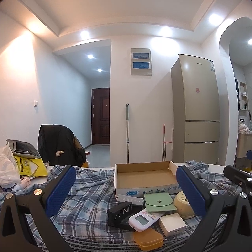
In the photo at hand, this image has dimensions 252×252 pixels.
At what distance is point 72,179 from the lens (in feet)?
0.30

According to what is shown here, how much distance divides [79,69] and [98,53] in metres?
1.11

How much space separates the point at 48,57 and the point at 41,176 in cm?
240.2

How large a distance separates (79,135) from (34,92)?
6.925ft

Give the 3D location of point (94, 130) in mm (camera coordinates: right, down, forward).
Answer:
(-1193, 148, 4501)

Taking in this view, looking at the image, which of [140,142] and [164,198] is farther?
[140,142]

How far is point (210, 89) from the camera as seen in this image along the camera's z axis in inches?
45.72

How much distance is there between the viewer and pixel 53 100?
7.067 ft

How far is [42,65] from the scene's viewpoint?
1.60m

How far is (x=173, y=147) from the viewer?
1.67 m

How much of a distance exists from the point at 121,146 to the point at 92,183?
1.38 meters

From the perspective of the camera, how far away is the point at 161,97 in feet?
5.61

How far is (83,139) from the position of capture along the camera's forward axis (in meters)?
3.71

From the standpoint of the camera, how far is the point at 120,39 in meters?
1.71

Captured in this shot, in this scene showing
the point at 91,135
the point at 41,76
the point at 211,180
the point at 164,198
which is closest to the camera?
the point at 164,198

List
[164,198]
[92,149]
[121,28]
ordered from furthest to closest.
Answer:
[92,149] > [121,28] > [164,198]

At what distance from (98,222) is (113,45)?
87.27 inches

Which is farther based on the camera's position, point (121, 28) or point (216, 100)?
point (121, 28)

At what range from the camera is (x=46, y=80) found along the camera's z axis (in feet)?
6.03

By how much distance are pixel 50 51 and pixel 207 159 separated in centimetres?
323.5

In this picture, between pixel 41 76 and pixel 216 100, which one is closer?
pixel 216 100

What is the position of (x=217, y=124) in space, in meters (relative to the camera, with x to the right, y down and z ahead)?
(1.121, -0.030, 1.176)

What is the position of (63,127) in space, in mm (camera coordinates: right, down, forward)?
(-793, 19, 1382)
